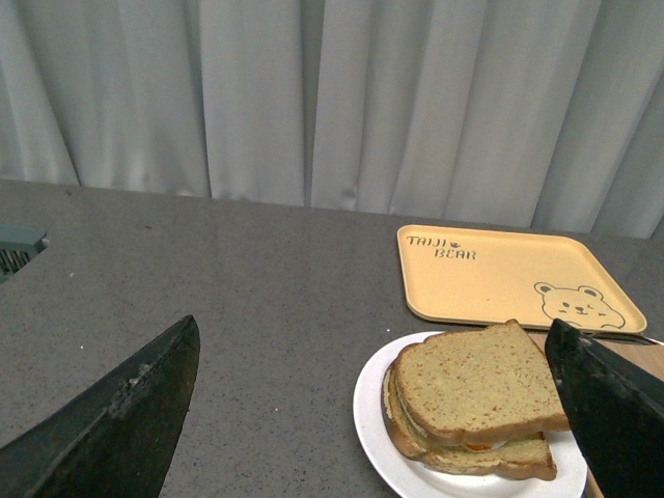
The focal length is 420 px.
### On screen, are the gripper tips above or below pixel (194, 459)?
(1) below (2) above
2

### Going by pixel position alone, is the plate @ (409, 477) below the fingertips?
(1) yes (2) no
1

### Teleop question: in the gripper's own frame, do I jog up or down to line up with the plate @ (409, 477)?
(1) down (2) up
1

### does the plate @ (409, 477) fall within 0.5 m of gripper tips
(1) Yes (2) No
1

